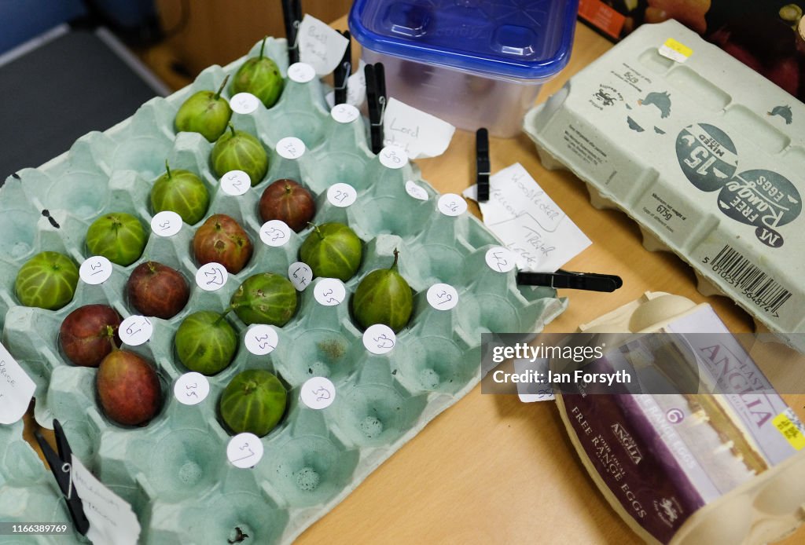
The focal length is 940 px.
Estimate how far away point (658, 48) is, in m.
0.696
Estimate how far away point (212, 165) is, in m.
0.642
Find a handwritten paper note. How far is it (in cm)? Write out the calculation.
Location: (530, 221)
Edges: (490, 179), (567, 261)
Apparent span = √((567 - 490)² + (261 - 179)²) = 112 px
True span ≈ 8.0 cm
Distance from the camera = focal length × true span / apparent span = 940 × 8.0 / 112 = 67.1 cm
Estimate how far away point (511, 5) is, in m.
0.703
